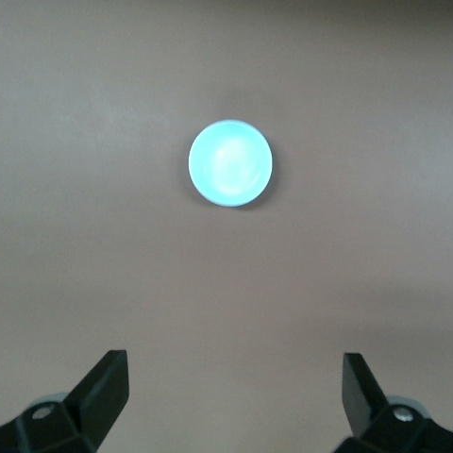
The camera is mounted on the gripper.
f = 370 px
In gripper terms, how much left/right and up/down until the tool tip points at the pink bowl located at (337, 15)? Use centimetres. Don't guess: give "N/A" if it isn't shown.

N/A

